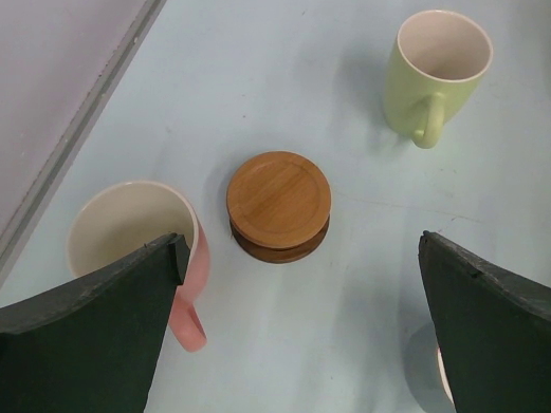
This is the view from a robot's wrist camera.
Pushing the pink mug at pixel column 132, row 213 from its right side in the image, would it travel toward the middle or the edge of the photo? the edge
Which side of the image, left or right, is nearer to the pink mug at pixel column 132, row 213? left
